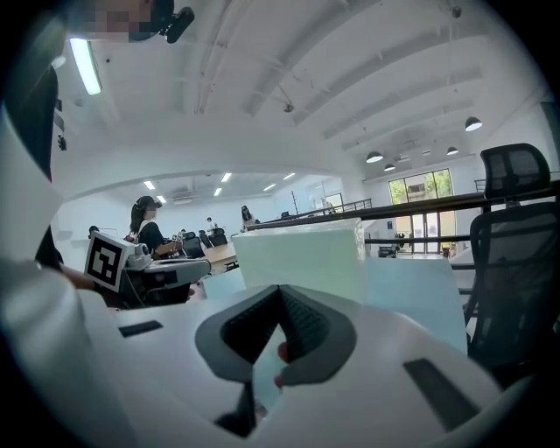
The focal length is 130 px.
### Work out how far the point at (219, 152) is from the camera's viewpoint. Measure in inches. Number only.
90.4

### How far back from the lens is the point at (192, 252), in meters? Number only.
2.845

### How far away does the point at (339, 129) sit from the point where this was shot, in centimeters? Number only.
373.1

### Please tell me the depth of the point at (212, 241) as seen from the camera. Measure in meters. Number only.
2.512

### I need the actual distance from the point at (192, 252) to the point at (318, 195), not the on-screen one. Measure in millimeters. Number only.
4983

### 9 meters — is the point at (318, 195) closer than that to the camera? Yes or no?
yes

